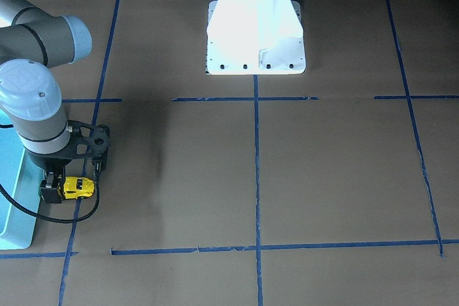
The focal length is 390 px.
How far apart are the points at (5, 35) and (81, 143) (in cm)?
18.9
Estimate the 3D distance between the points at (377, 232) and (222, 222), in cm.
34.3
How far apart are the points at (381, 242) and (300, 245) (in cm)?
17.9
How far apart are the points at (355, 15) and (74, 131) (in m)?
0.847
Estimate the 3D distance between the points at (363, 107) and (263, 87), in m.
0.265
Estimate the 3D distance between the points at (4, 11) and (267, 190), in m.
0.571
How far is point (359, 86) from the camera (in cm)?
102.4
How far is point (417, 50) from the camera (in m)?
1.086
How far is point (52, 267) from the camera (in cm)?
79.9
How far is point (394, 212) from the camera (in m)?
0.881
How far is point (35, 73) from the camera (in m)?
0.535
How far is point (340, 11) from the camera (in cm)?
113.4
